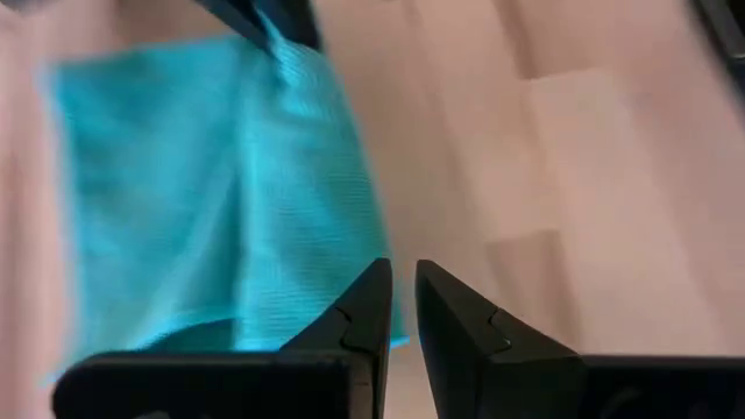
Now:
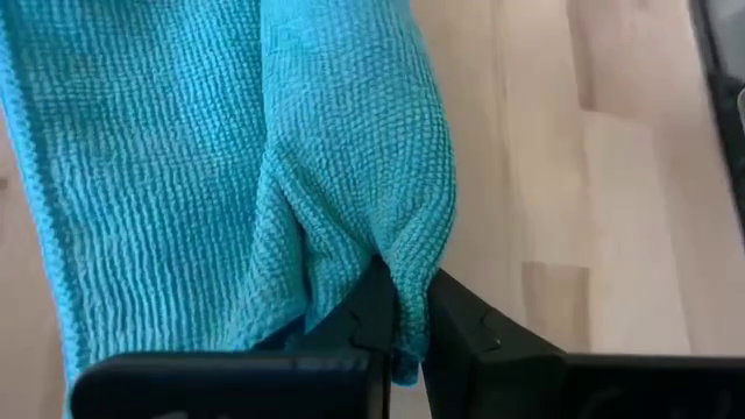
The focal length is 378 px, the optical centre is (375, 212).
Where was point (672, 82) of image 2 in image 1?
[628, 9]
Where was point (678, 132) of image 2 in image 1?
[644, 58]
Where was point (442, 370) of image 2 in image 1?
on the gripper
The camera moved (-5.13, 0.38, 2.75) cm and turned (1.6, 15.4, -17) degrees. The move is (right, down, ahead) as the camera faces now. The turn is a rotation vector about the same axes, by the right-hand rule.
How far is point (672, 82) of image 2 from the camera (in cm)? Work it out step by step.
In image 1: (628, 9)
Lens distortion: small
Without the rotation = (628, 9) rotated by (-1.6, -15.4, 17) degrees = (537, 106)
Parallax in x = 537 - 672 = -135 px
Pixels from centre = 537 - 375 = 162 px
Depth = (focal length × move right - pixels from centre × move ahead) / parallax = (378 × (-5.13) - 162 × 2.75) / (-135) = (-1939.14 - 445.5) / (-135) = -2384.64 / (-135) = 17.7 cm
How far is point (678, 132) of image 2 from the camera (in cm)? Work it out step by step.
In image 1: (644, 58)
Lens distortion: small
Without the rotation = (644, 58) rotated by (-1.6, -15.4, 17) degrees = (538, 150)
Parallax in x = 538 - 678 = -140 px
Pixels from centre = 538 - 375 = 163 px
Depth = (focal length × move right - pixels from centre × move ahead) / parallax = (378 × (-5.13) - 163 × 2.75) / (-140) = (-1939.14 - 448.25) / (-140) = -2387.39 / (-140) = 17.1 cm
